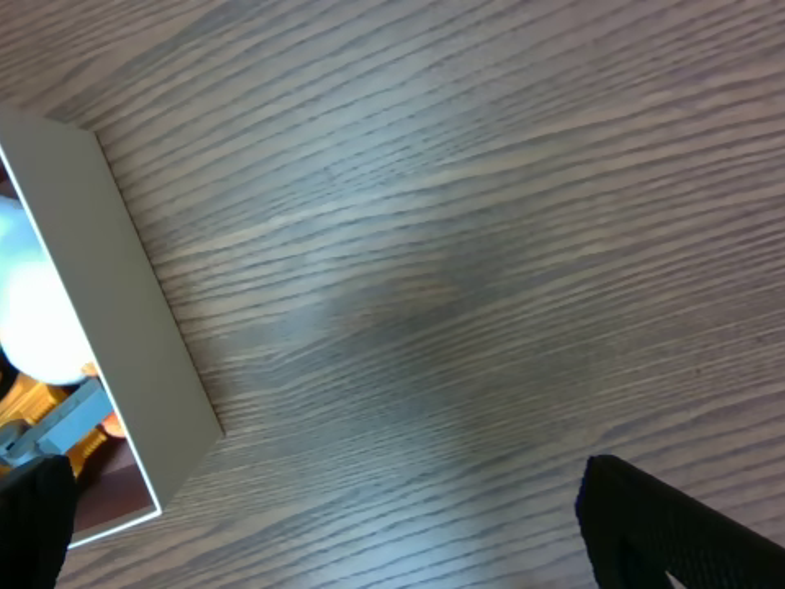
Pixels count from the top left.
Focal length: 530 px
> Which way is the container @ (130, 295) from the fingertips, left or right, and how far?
Left 9.7 centimetres.
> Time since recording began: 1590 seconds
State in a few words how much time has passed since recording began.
1590 seconds
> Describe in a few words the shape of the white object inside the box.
Rounded, like a ball
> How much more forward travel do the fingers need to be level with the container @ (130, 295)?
About 17.2 centimetres.
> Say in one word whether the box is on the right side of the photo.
No
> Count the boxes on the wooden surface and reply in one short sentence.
There is one box.
